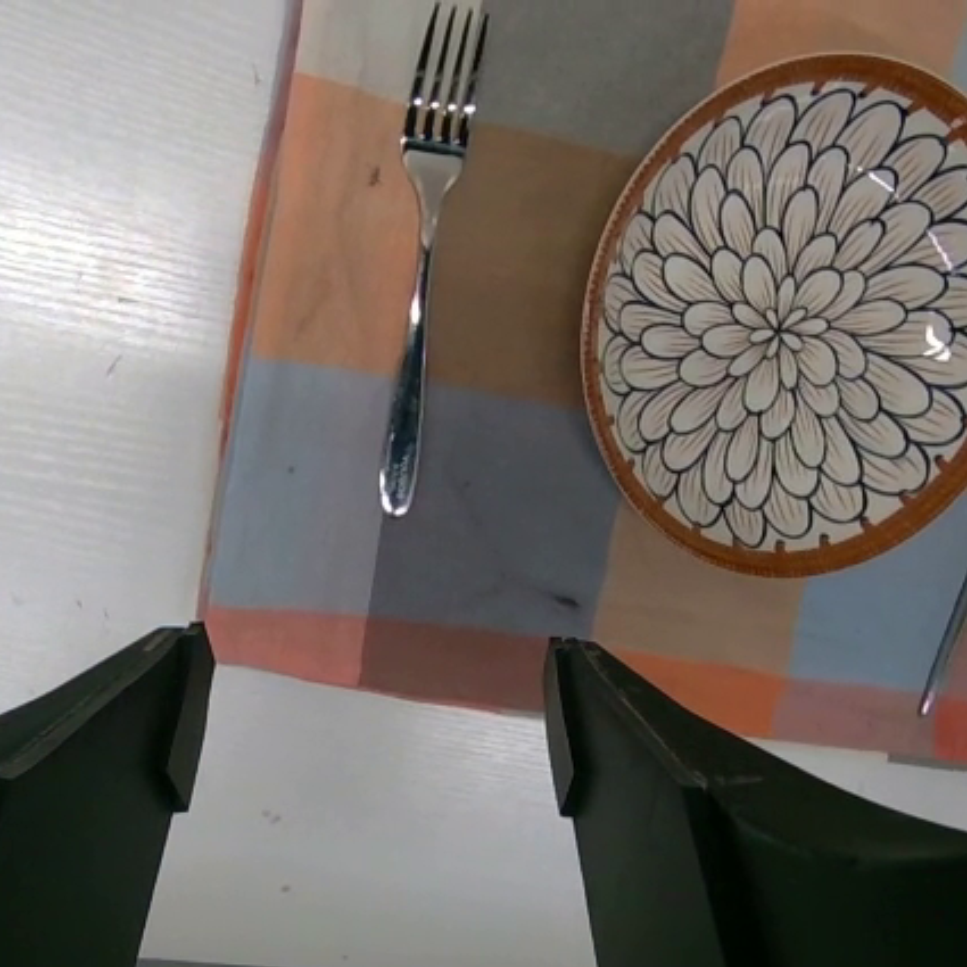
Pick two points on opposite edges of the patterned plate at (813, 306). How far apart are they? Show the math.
True size: about 20.3 cm
Opposite edges: (748, 569), (876, 57)
Apparent size = sqrt((876 - 748)^2 + (569 - 57)^2) = 528 px
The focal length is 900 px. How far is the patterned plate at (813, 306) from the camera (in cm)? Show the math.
Depth = focal length * true size / apparent size = 900 * 20.3 / 528 = 34.6 cm
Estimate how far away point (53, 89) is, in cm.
31.9
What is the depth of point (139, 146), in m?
0.329
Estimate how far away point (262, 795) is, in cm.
41.1
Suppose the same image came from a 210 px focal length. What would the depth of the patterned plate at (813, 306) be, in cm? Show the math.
Depth = focal length * true size / apparent size = 210 * 20.3 / 528 = 8.1 cm
